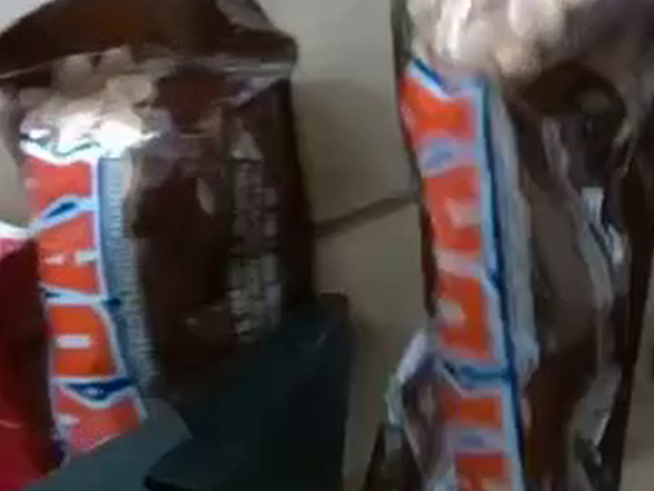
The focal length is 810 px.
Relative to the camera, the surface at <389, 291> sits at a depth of 11.0 cm.
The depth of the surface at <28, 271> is 11.5 cm.
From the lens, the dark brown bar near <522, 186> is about 7.5 cm away.
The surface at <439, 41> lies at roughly 7.4 cm from the camera.
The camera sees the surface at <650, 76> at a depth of 7.5 cm.
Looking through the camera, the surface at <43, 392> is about 11.3 cm away.
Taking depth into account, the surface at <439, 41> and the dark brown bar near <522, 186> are 1.6 cm apart.
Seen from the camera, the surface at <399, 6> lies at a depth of 7.8 cm.
